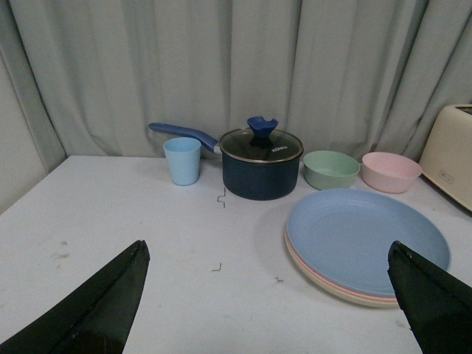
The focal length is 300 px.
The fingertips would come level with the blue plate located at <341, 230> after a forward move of 0.305 meters.
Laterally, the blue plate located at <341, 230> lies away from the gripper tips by 0.168 meters to the right.
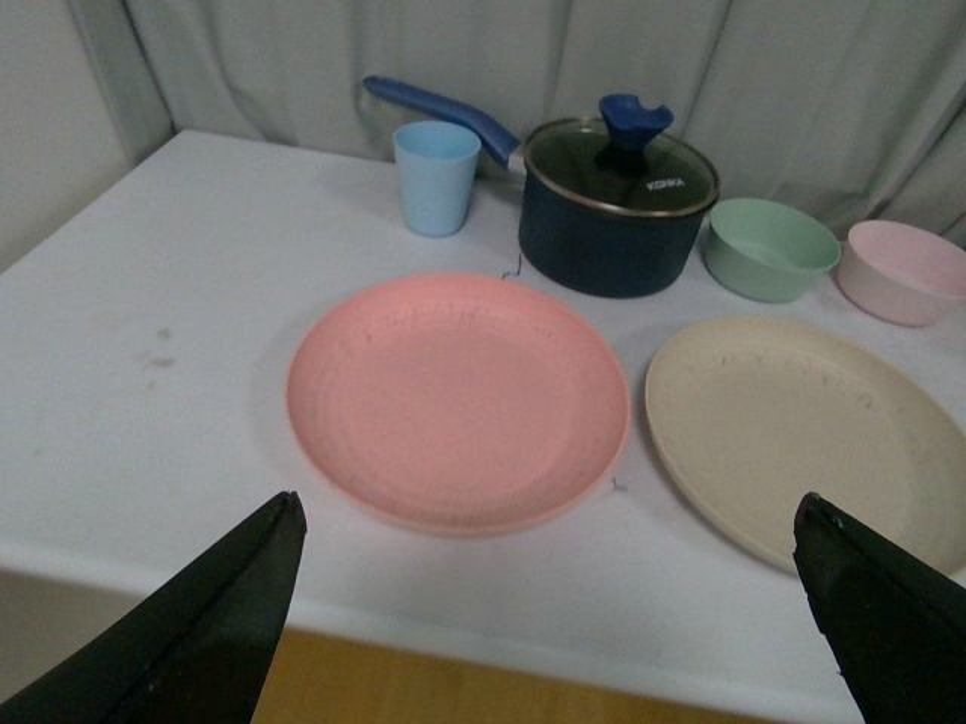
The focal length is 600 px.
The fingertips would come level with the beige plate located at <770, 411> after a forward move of 0.288 meters.
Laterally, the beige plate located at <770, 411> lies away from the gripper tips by 0.203 meters to the right.
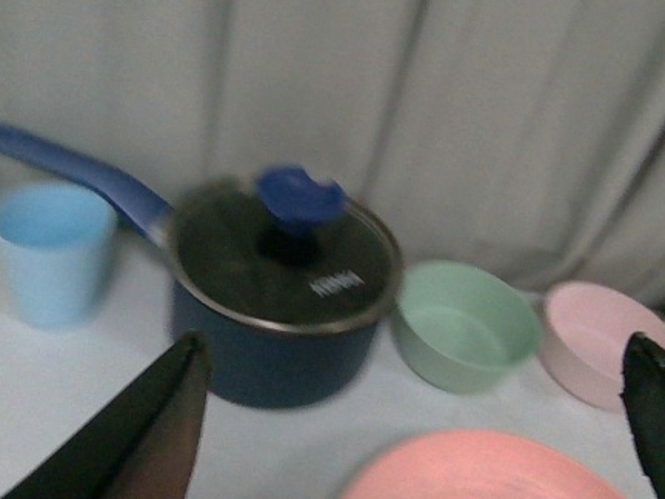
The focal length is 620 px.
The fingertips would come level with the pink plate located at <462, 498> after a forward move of 0.165 meters.
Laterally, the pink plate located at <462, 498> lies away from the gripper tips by 0.064 meters to the right.
